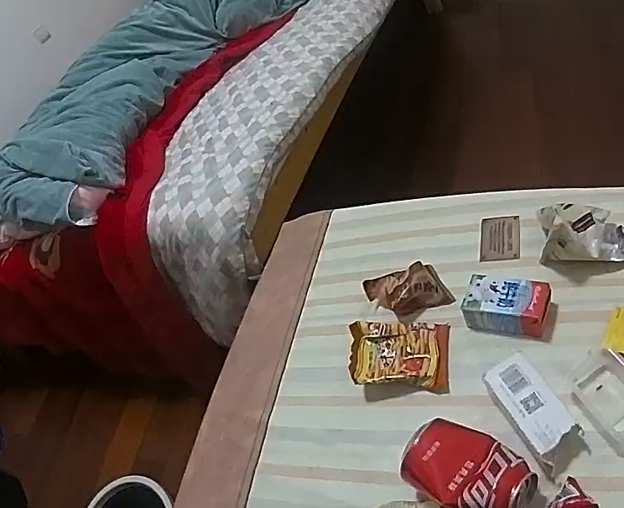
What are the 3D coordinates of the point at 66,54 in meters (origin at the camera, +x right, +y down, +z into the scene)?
(-1.225, -1.074, 2.293)

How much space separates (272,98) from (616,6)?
1.772 m

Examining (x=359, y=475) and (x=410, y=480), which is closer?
(x=410, y=480)

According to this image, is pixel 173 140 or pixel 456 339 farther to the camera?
pixel 173 140

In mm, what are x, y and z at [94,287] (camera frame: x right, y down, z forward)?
(-470, 55, 1053)

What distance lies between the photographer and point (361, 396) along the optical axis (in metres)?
0.540

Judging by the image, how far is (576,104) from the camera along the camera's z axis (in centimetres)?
143.7

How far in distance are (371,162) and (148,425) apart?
3.374 ft

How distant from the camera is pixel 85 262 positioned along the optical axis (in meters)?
1.033

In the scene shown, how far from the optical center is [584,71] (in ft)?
5.099

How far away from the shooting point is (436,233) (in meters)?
0.661

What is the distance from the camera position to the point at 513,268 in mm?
570

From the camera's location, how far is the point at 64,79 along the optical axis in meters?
1.501

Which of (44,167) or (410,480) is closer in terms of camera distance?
(410,480)

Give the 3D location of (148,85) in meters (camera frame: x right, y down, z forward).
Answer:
(-0.459, -0.495, 1.372)

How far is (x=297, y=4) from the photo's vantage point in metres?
1.625

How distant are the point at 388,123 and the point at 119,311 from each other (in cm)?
112.6

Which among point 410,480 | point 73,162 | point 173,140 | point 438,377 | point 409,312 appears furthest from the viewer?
point 173,140

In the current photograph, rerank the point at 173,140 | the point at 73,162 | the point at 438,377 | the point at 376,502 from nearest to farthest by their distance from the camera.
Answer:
the point at 376,502, the point at 438,377, the point at 73,162, the point at 173,140

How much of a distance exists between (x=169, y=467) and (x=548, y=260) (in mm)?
1007

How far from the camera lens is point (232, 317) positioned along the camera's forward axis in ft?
3.084

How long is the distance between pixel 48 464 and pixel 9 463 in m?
0.262

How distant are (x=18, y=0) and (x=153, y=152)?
1.697 metres
